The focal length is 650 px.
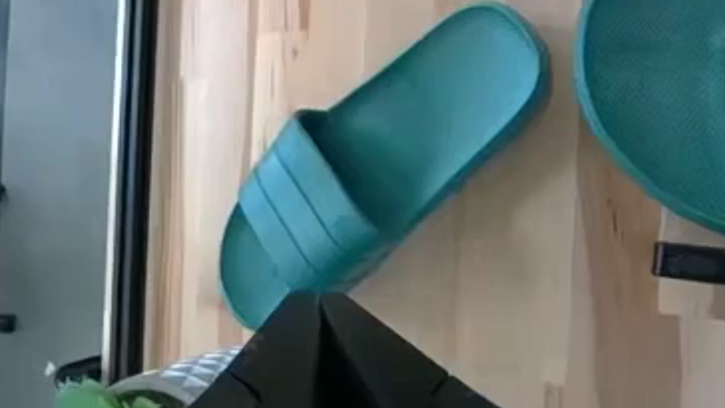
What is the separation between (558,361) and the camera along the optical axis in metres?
0.393

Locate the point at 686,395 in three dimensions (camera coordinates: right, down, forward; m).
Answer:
(0.170, 0.102, 0.370)

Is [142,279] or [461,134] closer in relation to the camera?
[461,134]

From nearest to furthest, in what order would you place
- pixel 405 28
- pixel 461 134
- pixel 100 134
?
pixel 461 134 → pixel 405 28 → pixel 100 134

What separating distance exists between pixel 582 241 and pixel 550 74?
0.097 meters

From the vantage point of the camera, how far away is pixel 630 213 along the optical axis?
0.383 meters

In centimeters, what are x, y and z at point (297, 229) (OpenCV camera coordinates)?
(-4.1, 1.6, 39.7)

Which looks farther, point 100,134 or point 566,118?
point 100,134

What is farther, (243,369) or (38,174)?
(38,174)

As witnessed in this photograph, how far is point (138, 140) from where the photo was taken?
1.638ft

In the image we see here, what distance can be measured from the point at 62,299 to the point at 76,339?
0.119m

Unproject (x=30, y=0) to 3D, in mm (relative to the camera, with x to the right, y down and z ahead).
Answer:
(-968, -597, 1765)

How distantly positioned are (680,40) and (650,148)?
0.034 m

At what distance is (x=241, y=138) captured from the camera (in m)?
0.476

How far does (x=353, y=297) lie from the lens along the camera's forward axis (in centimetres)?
44.0

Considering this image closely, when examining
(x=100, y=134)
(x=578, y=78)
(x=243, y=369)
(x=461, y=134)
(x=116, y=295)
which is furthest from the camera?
(x=100, y=134)

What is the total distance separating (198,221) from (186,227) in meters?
0.012

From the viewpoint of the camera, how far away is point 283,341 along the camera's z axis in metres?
0.082

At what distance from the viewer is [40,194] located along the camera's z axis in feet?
5.651

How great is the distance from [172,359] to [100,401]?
16.0 cm

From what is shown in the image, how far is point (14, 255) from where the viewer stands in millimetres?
1755

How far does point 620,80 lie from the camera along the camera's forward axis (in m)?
0.226

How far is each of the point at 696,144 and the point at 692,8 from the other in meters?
0.042
